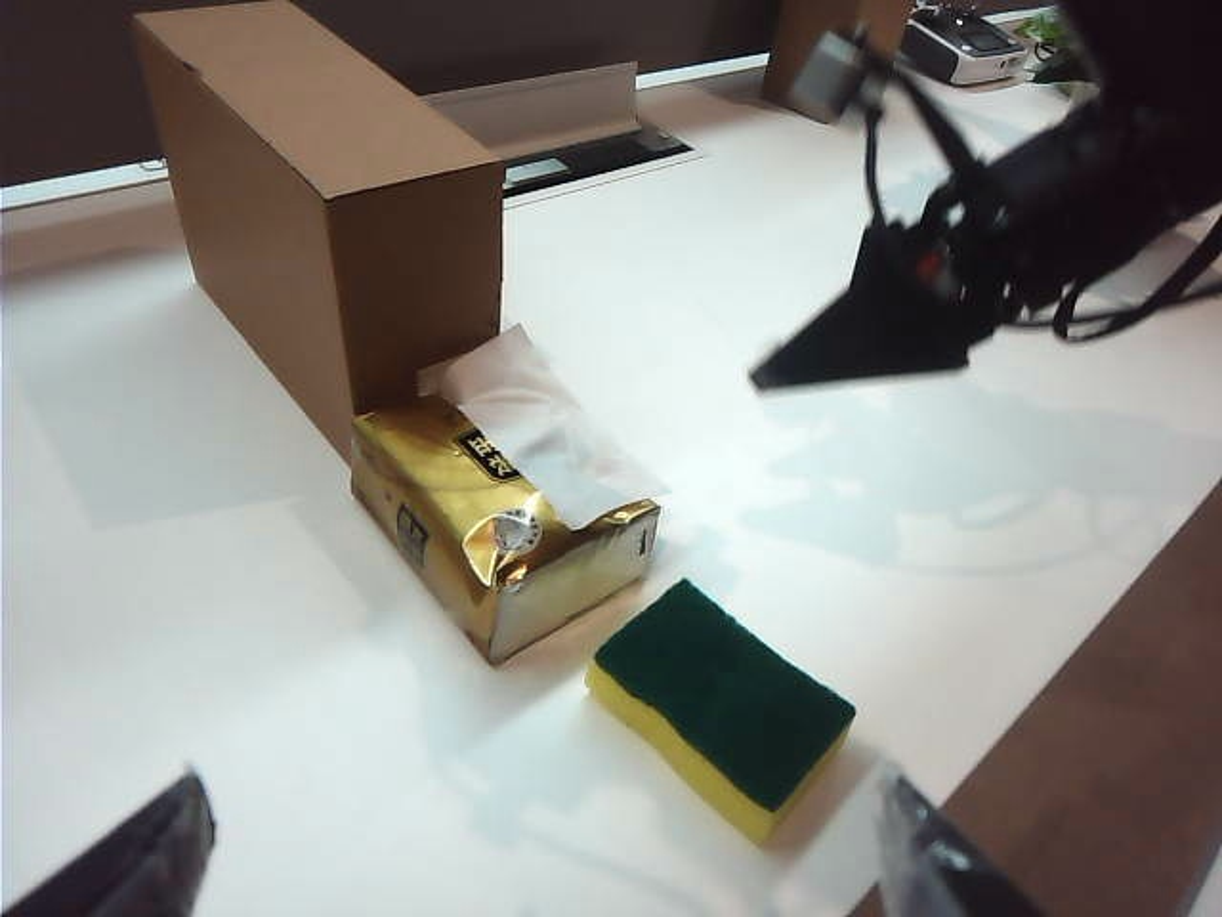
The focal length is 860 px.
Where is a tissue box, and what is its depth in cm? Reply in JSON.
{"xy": [482, 535], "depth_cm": 39.3}
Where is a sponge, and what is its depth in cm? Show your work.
Position in the image: (739, 721)
Opposite edges: (619, 633), (812, 780)
Size in pixels = √((812 - 619)² + (780 - 633)²) = 243 px
Physical size ≈ 10.3 cm
Distance from the camera = focal length × physical size / size in pixels = 860 × 10.3 / 243 = 36.5 cm
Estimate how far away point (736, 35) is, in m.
1.048
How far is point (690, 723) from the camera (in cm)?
37.2
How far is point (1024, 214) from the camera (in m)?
0.305
